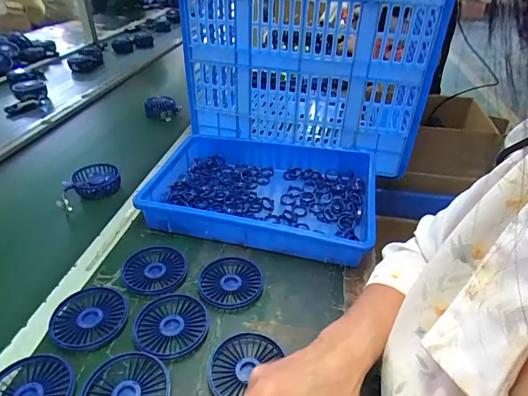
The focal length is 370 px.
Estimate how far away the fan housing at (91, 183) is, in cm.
73.0
